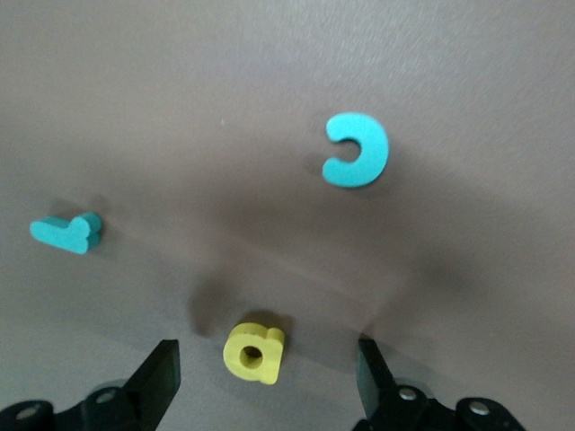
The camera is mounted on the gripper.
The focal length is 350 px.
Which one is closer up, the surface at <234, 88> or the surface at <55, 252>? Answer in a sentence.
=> When the surface at <234, 88> and the surface at <55, 252> are compared by distance to the camera, the closer is the surface at <234, 88>.
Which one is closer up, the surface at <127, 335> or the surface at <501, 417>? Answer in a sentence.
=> When the surface at <127, 335> and the surface at <501, 417> are compared by distance to the camera, the closer is the surface at <501, 417>.
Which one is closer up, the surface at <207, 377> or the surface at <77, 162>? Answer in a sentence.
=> When the surface at <207, 377> and the surface at <77, 162> are compared by distance to the camera, the closer is the surface at <77, 162>.
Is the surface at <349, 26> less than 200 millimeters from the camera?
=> Yes.
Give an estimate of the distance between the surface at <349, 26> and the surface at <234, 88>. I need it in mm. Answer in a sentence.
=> The surface at <234, 88> lies at a distance from the surface at <349, 26> of about 44 millimeters.
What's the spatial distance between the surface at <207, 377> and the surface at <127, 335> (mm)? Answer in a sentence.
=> From the surface at <207, 377> to the surface at <127, 335> it is 42 millimeters.
